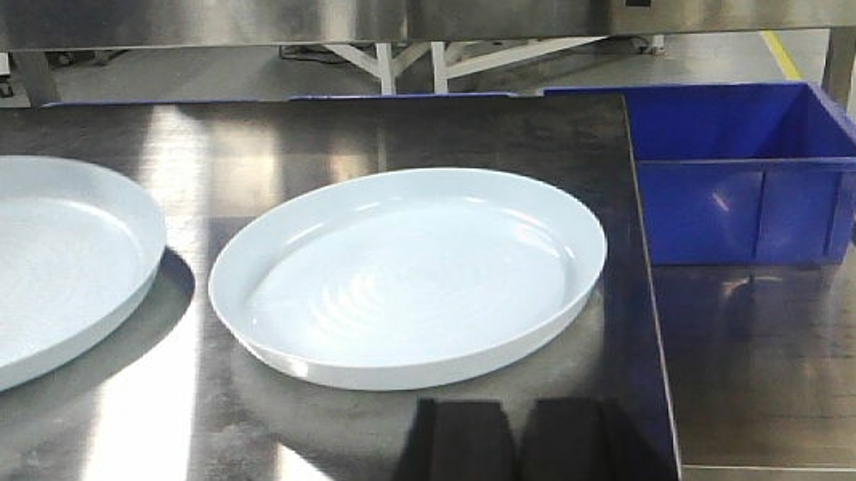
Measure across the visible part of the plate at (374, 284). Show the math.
Real span ≈ 17.4 cm
Opposite edges: (215, 309), (605, 249)
Apparent span = sqrt((605 - 215)^2 + (309 - 249)^2) = 395 px
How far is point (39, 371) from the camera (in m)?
0.334
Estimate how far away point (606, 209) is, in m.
0.444
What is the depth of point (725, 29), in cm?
57.8
